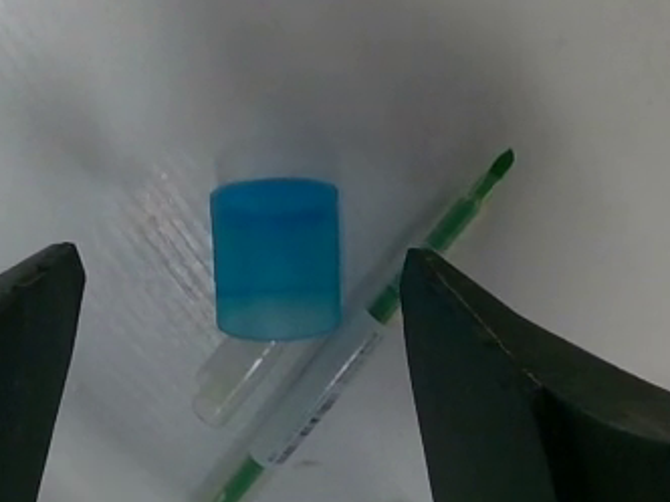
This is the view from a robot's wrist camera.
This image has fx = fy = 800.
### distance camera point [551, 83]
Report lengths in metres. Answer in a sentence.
The estimated depth of point [551, 83] from the camera is 0.159m.

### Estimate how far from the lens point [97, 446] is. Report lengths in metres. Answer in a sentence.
Point [97, 446] lies at roughly 0.197m from the camera.

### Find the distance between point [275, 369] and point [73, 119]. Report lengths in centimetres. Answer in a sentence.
In the real scene, point [275, 369] and point [73, 119] are separated by 7.4cm, point to point.

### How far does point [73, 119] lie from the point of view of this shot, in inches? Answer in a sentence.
The z-distance from the camera to point [73, 119] is 6.1in.

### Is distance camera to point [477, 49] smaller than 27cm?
Yep

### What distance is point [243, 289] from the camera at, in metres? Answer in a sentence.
The camera sees point [243, 289] at a depth of 0.165m.

